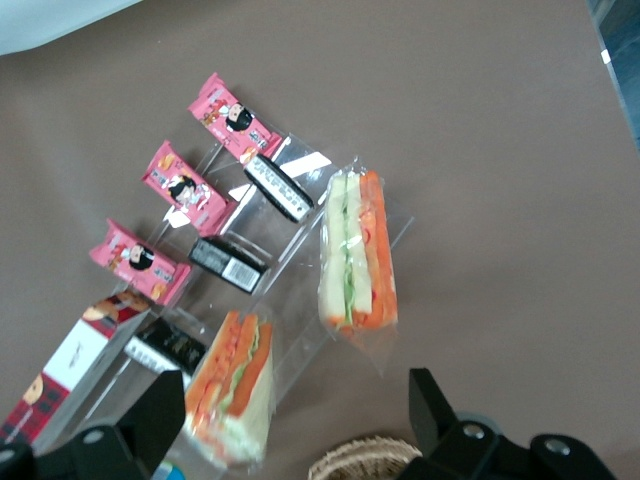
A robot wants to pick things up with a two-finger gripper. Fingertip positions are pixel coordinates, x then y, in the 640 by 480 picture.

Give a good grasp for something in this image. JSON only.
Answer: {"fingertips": [[223, 283], [247, 241]]}

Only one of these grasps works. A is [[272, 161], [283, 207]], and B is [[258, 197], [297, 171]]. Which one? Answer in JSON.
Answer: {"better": "B", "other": "too_narrow"}

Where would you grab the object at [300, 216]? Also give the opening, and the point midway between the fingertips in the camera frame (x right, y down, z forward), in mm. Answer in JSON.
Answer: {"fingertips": [[264, 208], [300, 171]], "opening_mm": 53, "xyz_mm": [-43, -52, 397]}

